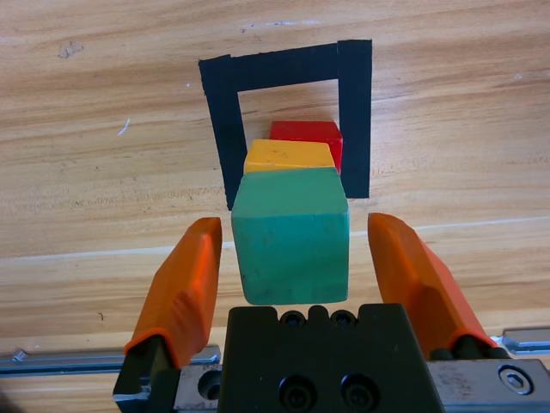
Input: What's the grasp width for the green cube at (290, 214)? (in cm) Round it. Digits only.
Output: 4
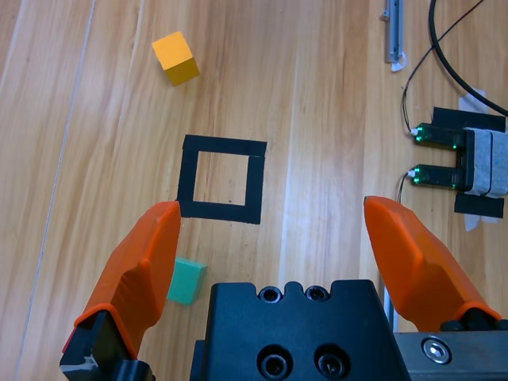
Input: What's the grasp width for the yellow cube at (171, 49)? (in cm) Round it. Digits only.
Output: 4
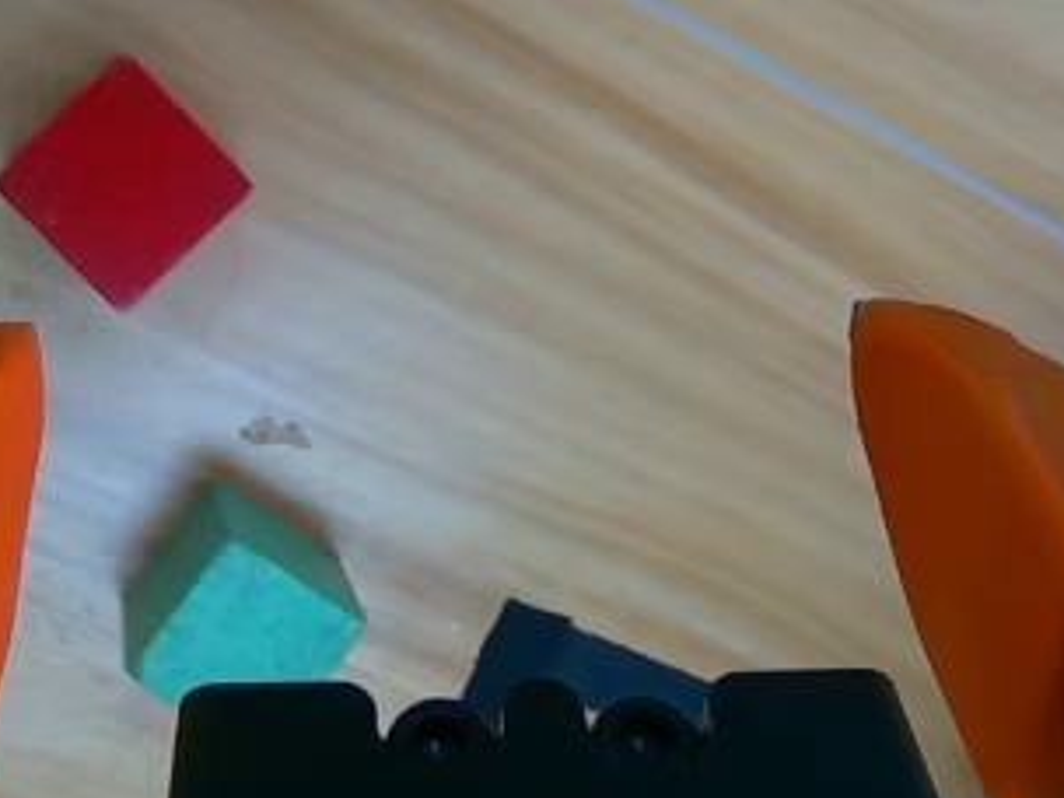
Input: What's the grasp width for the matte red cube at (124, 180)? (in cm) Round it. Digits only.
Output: 4
